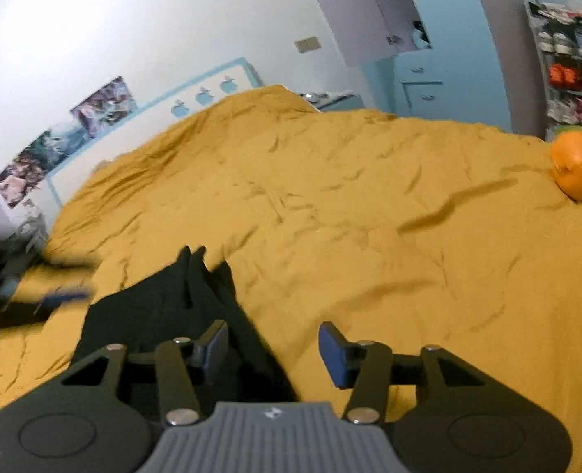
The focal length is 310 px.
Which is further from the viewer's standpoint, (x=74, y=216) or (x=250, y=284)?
(x=74, y=216)

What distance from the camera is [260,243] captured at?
17.32 inches

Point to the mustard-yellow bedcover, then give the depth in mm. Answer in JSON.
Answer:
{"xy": [359, 233], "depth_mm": 360}

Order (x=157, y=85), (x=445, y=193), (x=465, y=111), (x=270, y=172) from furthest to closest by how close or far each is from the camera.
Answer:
1. (x=157, y=85)
2. (x=465, y=111)
3. (x=270, y=172)
4. (x=445, y=193)

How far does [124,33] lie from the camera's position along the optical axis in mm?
1572

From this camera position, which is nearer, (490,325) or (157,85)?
(490,325)

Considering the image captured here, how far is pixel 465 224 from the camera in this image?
0.296 meters

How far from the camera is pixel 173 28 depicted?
1661 mm

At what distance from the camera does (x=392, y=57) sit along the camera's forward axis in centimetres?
170.6

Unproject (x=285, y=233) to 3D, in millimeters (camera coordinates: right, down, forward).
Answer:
(-8, -4, 432)

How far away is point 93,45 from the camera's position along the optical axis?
152.9 cm

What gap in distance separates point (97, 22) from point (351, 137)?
6.958 feet

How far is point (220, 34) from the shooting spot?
1770 millimetres

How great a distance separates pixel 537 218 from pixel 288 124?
1.100 meters

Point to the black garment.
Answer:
(162, 307)

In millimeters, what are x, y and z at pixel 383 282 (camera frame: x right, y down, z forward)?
(86, 42, 273)

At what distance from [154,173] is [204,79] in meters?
0.806

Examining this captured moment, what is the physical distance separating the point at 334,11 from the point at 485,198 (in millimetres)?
1777

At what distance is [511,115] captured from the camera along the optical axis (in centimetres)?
113.3
